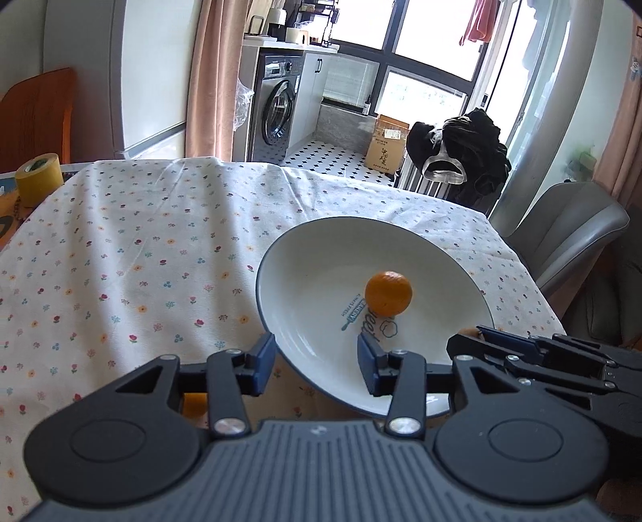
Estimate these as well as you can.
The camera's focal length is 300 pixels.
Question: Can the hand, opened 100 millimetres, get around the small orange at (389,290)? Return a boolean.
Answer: true

